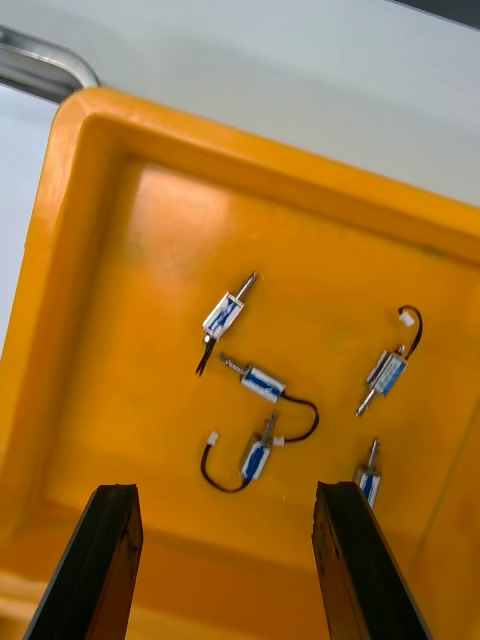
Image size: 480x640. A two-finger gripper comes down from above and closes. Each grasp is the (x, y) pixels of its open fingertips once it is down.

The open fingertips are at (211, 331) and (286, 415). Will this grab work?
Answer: No

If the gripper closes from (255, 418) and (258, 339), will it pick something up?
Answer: Yes

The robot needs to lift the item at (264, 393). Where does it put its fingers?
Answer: [[236, 394], [261, 351]]

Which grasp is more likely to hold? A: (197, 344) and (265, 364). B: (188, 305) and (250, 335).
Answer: B

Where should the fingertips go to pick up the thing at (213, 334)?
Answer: [[196, 305], [242, 332]]

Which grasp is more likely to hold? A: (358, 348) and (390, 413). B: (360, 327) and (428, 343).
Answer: A

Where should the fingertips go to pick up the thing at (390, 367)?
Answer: [[354, 371], [395, 393]]

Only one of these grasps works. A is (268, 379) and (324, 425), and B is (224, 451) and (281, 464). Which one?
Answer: B

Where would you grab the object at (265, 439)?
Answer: [[236, 438], [285, 464]]

